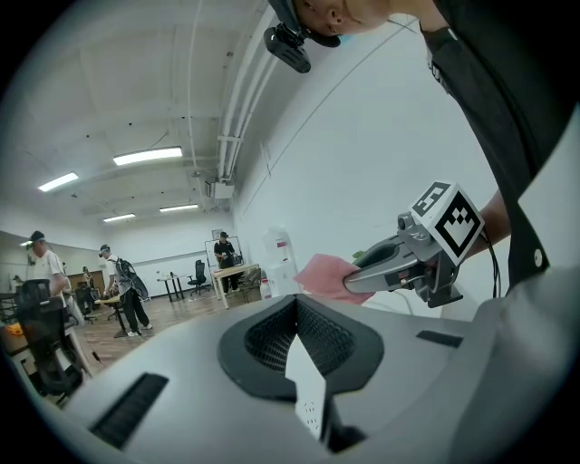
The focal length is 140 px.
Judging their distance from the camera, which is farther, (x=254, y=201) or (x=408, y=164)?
(x=254, y=201)

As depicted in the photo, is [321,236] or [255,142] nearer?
[321,236]

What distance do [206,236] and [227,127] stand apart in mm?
4457

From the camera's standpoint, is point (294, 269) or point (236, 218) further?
point (236, 218)

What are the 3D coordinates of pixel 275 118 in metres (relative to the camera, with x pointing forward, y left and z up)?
(1.570, 0.236, 1.523)

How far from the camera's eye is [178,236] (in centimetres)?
422.2

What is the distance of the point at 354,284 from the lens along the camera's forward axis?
15.8cm

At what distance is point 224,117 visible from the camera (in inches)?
63.23

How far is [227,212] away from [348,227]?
5468 millimetres

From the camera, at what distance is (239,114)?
1.40 m

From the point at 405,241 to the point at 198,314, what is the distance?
3522 mm

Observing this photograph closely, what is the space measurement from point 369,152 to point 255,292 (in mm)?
3640

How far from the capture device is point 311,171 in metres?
1.24

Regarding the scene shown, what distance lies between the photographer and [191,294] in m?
3.71

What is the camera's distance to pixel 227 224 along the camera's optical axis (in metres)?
5.35

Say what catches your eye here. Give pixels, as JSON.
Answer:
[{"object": "ceiling strip lights", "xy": [148, 157]}]

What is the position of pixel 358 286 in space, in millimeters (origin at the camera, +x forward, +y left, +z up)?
(156, -82, -73)

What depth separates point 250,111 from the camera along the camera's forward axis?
1341 millimetres
